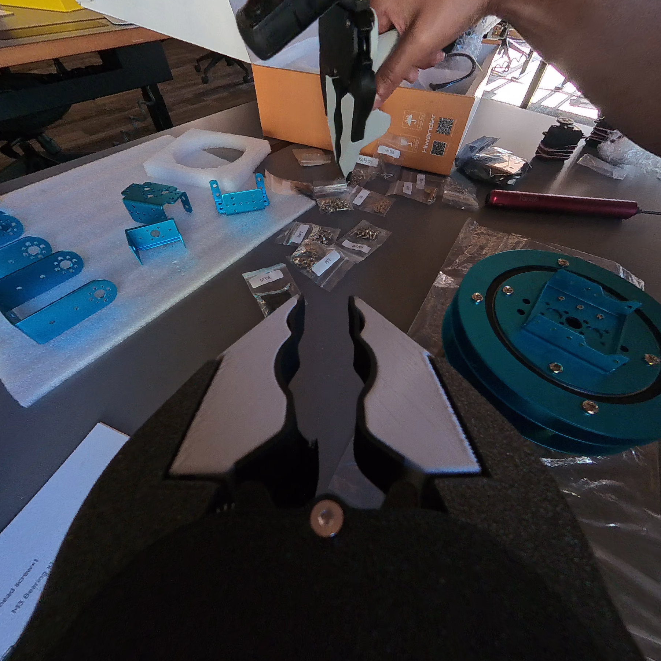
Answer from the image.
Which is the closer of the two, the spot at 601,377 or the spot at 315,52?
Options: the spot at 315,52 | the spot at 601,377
the spot at 601,377
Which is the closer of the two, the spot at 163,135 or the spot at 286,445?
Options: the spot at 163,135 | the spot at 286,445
the spot at 286,445
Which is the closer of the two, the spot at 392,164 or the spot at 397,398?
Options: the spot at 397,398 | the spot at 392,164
the spot at 397,398
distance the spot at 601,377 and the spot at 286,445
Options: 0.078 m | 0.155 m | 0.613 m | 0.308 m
0.155 m
